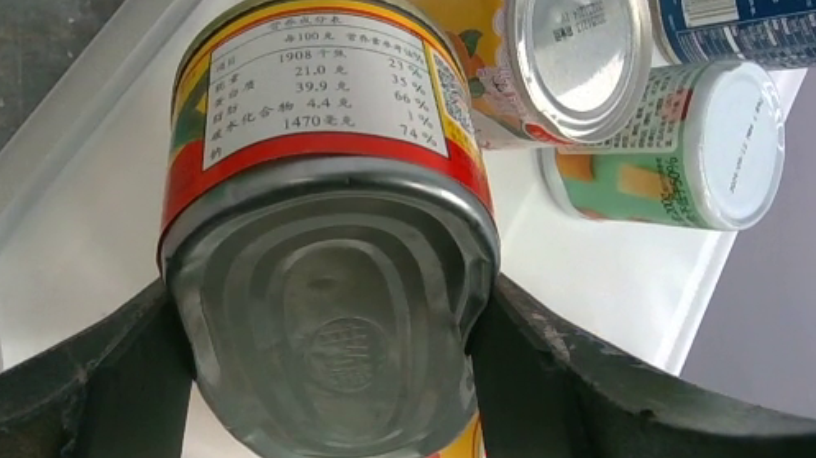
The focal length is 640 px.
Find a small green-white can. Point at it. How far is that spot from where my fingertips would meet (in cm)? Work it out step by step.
Where the fingertips would meet: pixel (333, 275), depth: about 14.9 cm
Small green-white can: pixel (696, 160), depth: about 22.3 cm
Forward = object depth - fingertip depth = 22.3 - 14.9 = 7.4 cm
Right of the fingertips: about 12.6 cm
Down from the fingertips: about -3.1 cm
Distance = sqrt(forward^2 + right^2 + down^2) = sqrt(7.4^2 + 12.6^2 + (-3.1)^2) = 14.9 cm
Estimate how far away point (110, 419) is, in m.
0.088
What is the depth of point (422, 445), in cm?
12.6
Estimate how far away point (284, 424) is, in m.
0.122
